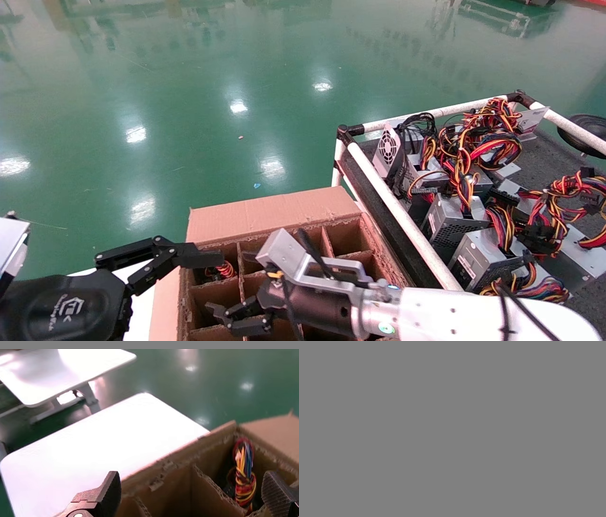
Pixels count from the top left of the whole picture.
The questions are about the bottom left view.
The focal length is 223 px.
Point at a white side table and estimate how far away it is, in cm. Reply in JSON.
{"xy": [86, 453], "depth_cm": 71.5}
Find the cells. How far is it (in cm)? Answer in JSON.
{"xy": [192, 494], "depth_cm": 31.6}
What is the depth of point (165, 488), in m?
0.28
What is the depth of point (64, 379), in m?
1.05
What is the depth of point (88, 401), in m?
1.20
